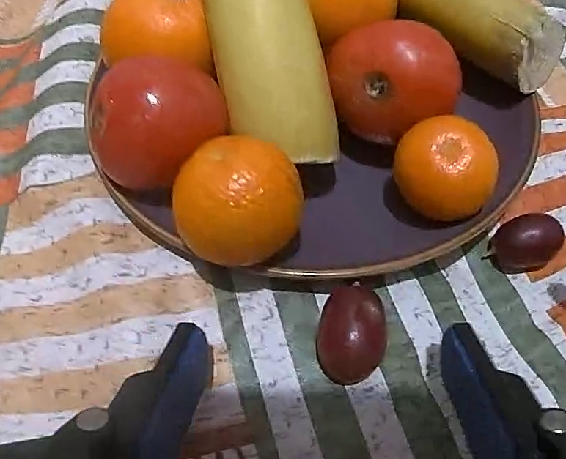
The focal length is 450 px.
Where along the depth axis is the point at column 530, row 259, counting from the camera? About 14.1cm
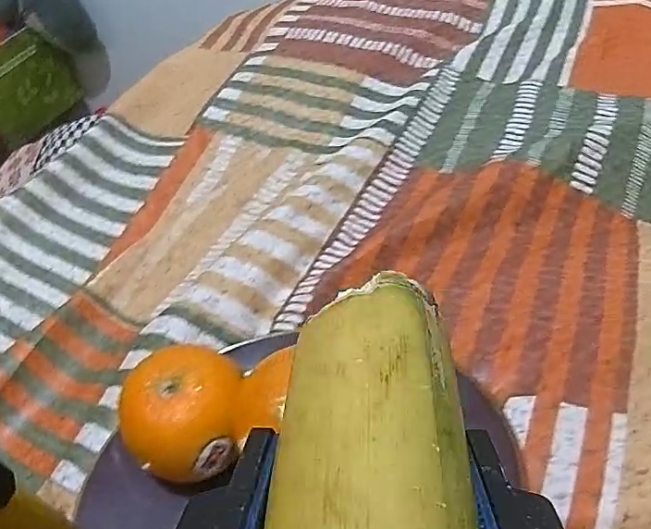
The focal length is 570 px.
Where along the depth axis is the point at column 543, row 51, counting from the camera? About 46.5cm
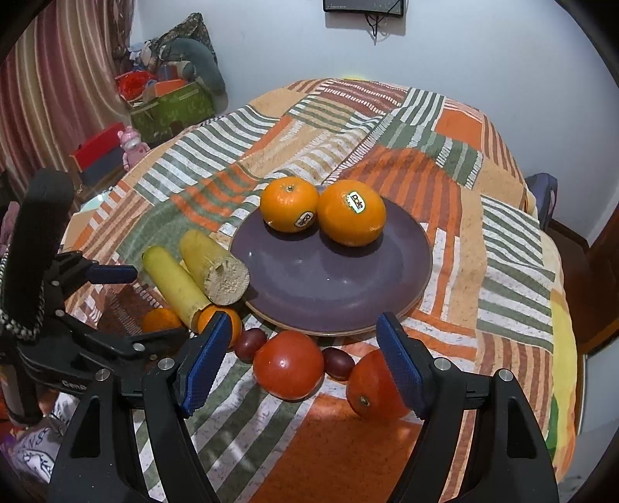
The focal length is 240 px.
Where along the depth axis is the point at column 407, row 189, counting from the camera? About 29.1cm
